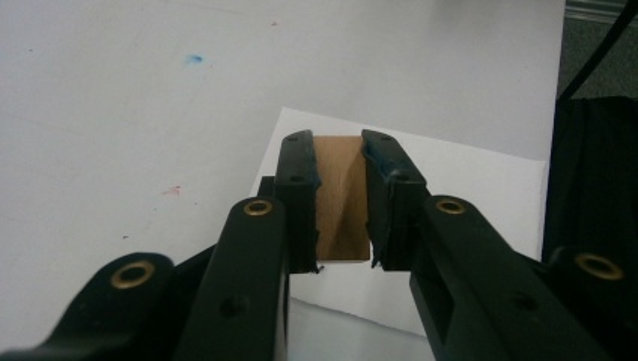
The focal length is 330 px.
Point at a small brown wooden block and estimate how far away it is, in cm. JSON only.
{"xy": [342, 200], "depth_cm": 10.4}
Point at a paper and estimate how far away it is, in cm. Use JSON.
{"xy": [497, 179], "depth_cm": 17.2}
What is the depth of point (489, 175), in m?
0.173
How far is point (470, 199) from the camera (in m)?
0.170
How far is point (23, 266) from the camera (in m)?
0.180
